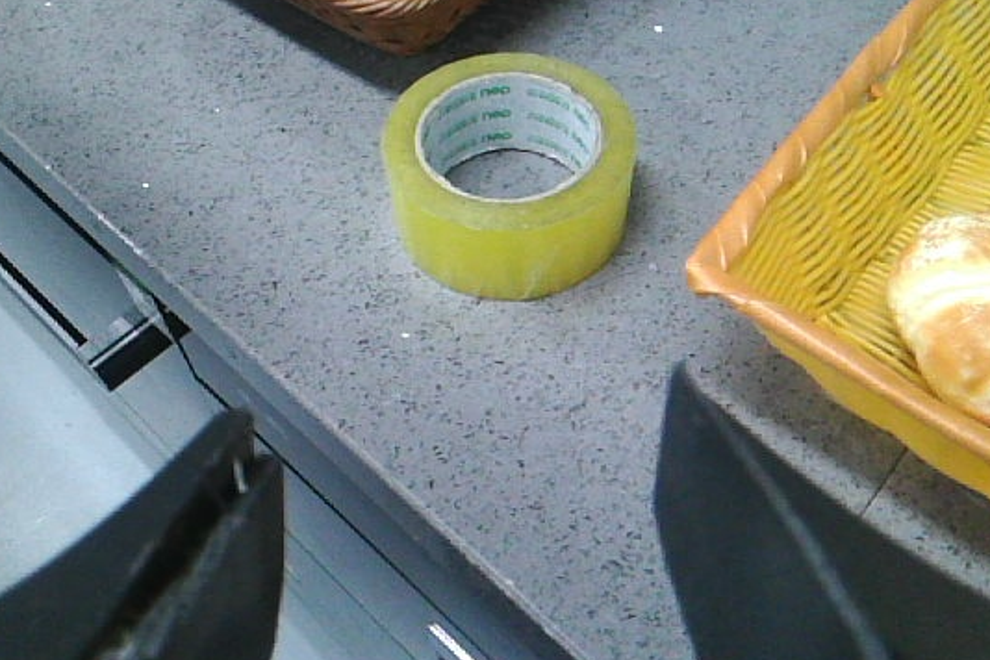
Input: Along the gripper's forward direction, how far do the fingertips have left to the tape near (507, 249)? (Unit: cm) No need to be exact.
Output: Around 24cm to go.
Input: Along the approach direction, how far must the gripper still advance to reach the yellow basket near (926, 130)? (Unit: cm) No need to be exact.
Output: 30cm along the approach axis.
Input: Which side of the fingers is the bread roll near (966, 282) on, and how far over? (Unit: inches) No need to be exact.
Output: Best guess: 7in to the right.
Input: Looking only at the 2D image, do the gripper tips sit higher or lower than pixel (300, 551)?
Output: The gripper tips are higher in the 2D image.
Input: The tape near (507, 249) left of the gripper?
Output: No
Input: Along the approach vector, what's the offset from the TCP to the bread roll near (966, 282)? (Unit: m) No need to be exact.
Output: 0.19m.
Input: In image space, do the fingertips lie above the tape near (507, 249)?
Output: No.
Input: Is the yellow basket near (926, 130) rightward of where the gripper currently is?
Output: Yes
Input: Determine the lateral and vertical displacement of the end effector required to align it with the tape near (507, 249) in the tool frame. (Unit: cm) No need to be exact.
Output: The gripper should go 2cm to the right and 7cm down.
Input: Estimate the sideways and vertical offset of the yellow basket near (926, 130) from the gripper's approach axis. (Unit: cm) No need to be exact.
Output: Move 21cm to the right and 4cm down.
